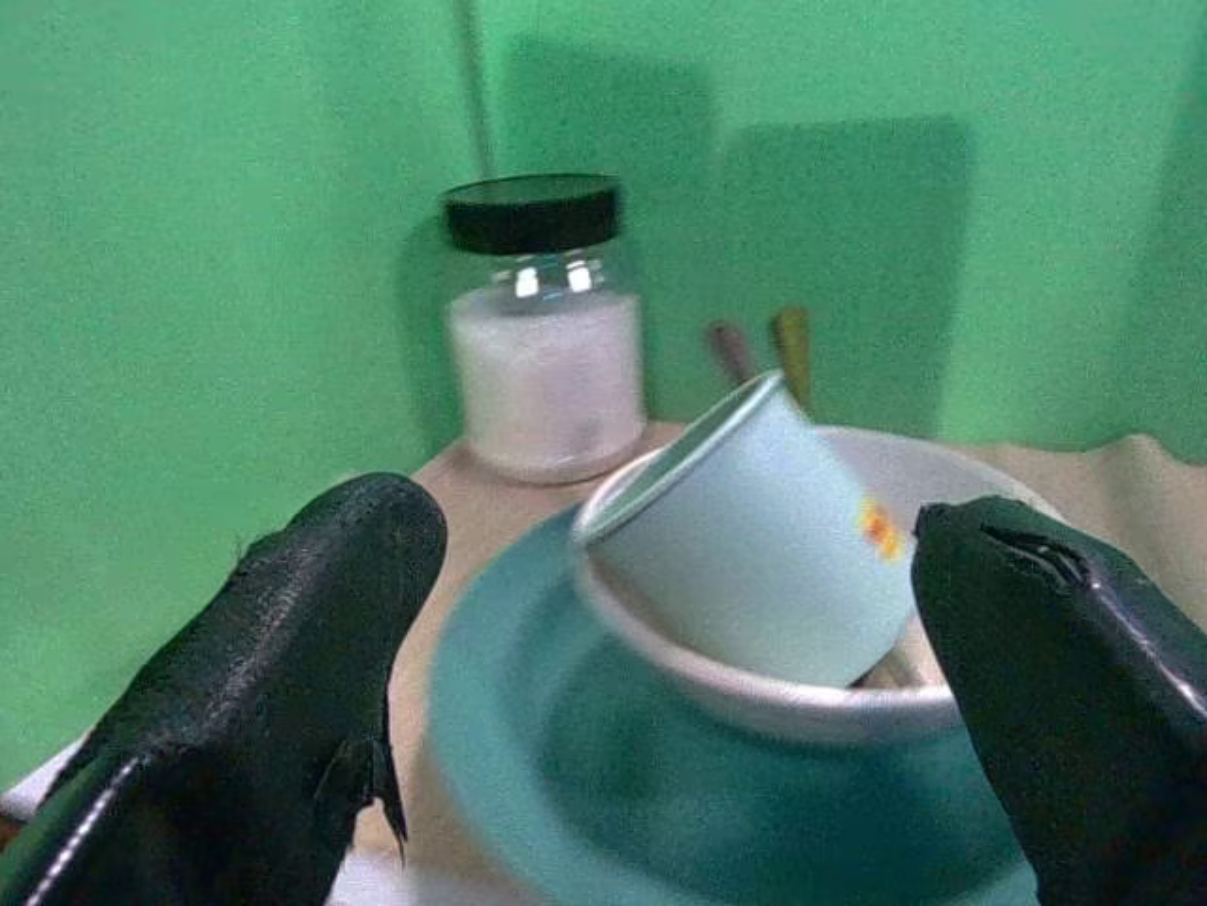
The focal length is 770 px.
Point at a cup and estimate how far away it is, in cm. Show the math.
Position in the image: (744, 542)
Edge pixels: (664, 633), (856, 480)
Apparent span = √((856 − 664)² + (633 − 480)²) = 246 px
Actual span ≈ 7.4 cm
Distance from the camera = focal length × actual span ÷ apparent span = 770 × 7.4 ÷ 246 = 23.2 cm
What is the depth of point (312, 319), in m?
0.372
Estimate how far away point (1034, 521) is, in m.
0.082
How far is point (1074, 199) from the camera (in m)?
0.370
